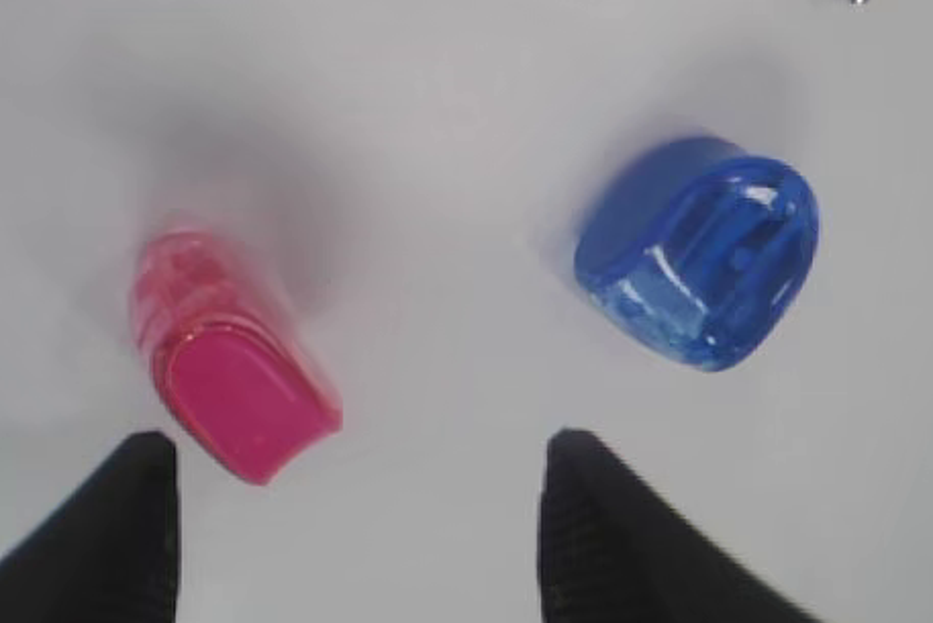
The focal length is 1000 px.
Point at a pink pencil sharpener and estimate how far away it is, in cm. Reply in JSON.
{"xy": [235, 376], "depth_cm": 14.3}
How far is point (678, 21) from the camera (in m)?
0.18
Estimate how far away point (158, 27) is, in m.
0.16
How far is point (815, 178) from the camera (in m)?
0.20
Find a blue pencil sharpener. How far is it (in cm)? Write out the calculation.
Location: (695, 254)
Opposite edges: (638, 337), (758, 157)
Size in pixels = sqrt((758 - 638)^2 + (337 - 157)^2) = 216 px
Actual size ≈ 3.8 cm
Depth = focal length * actual size / size in pixels = 1000 * 3.8 / 216 = 17.6 cm
